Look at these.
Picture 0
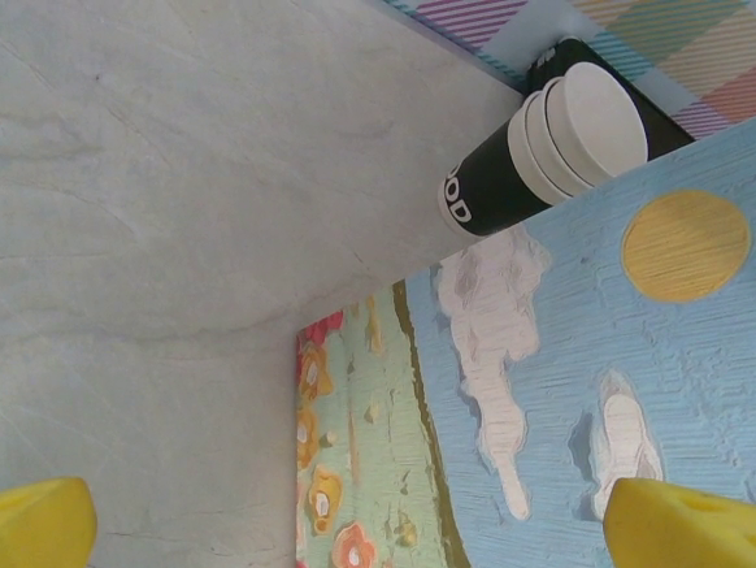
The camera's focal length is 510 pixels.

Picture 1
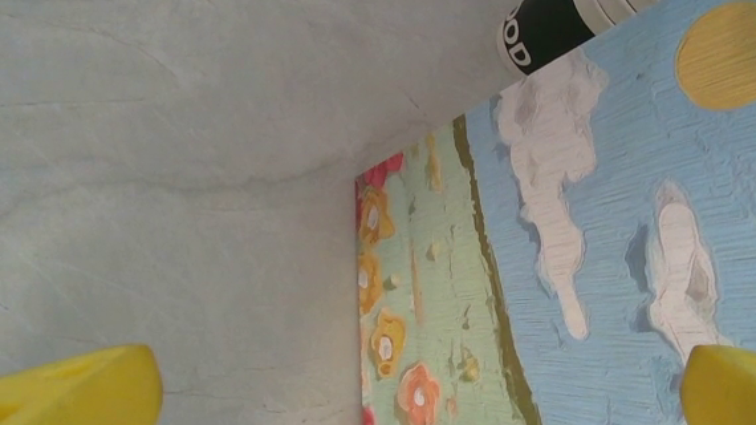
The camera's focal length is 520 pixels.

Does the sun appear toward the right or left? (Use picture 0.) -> Right
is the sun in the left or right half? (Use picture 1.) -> Right
